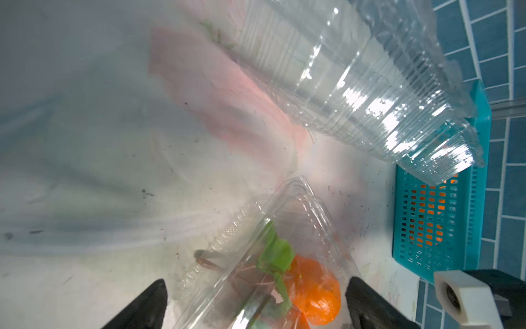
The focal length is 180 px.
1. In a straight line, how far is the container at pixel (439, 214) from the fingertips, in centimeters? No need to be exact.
Roughly 39 cm
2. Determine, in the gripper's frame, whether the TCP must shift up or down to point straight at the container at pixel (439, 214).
Down
